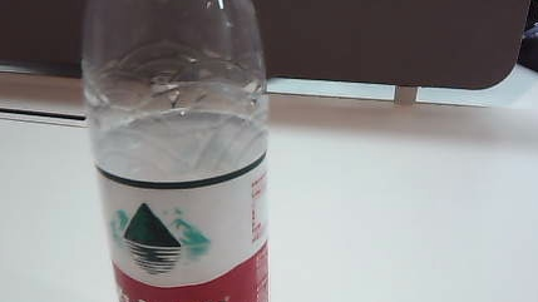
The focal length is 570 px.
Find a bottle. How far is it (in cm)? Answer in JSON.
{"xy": [173, 63], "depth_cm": 16.5}
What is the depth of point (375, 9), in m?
0.568
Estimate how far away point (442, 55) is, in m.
0.575
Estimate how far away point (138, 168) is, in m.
0.179
